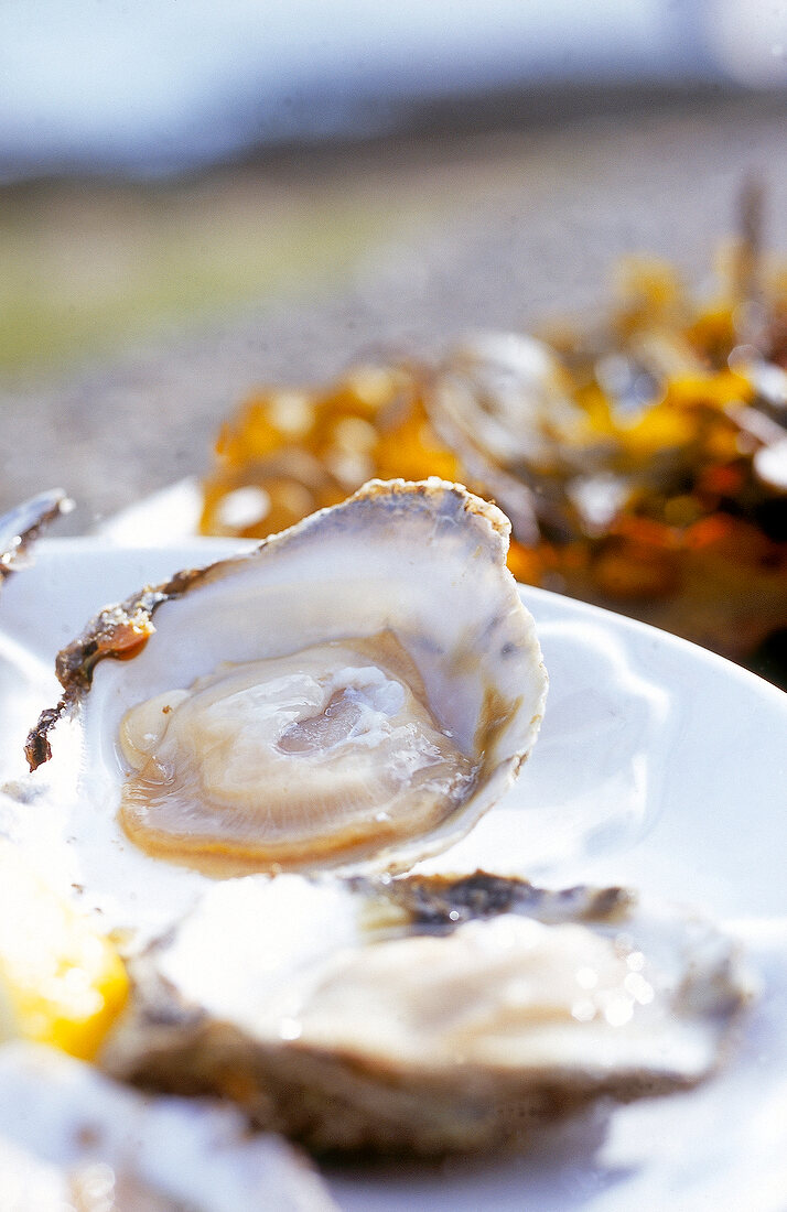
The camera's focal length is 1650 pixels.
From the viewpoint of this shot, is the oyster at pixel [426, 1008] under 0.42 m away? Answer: Yes.
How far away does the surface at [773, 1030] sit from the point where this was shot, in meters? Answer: It's about 0.242 m away.
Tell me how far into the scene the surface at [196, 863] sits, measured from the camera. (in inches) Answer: 11.6 in.
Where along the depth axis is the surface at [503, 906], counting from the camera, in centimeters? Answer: I'd say 25.9 cm.
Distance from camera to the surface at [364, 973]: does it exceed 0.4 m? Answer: No.
